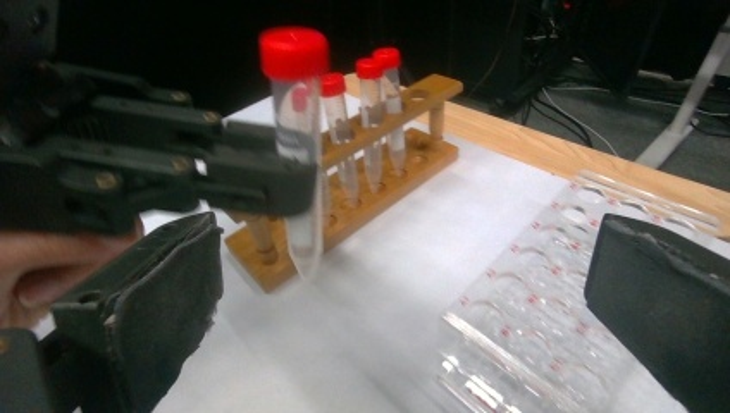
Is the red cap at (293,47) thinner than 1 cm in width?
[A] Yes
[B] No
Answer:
B
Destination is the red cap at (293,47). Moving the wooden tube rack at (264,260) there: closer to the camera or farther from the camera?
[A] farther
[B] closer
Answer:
B
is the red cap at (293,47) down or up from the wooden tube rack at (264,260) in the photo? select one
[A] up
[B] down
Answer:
A
